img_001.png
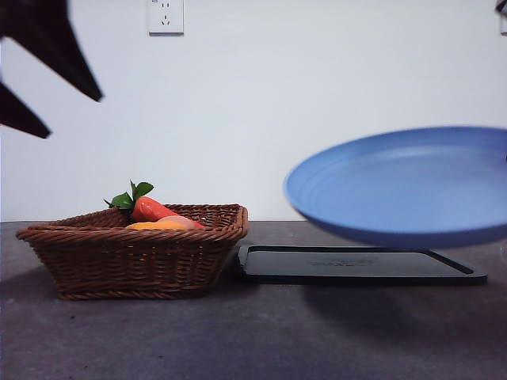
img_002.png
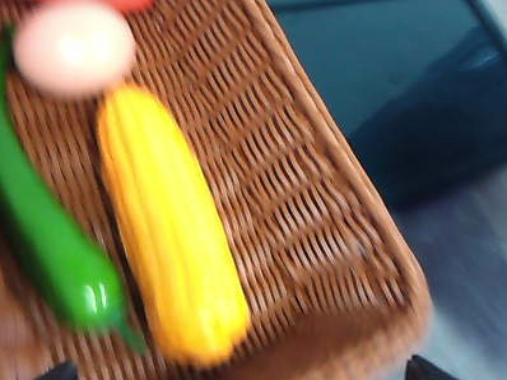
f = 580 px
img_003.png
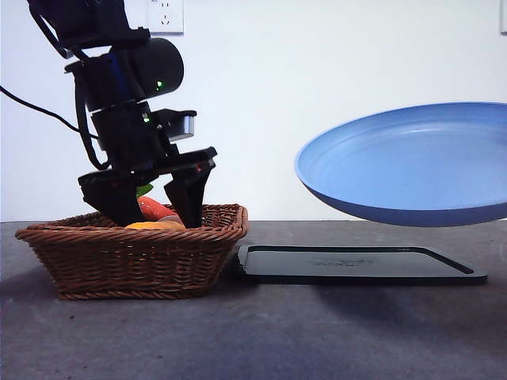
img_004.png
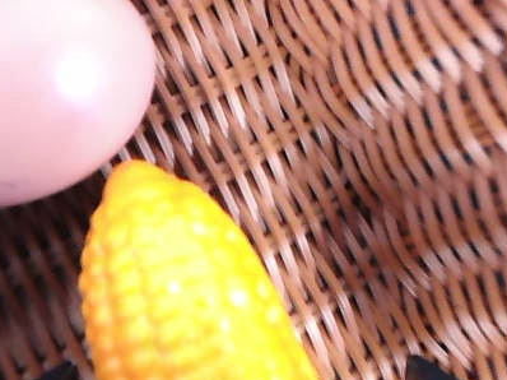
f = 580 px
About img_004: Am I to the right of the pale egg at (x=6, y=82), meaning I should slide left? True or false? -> True
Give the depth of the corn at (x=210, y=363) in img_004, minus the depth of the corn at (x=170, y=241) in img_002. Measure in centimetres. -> -13.9
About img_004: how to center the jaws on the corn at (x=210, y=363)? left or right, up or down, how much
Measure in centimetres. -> 0.7 left, 1.1 up
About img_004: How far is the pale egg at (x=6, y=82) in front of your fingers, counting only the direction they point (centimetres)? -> 0.7
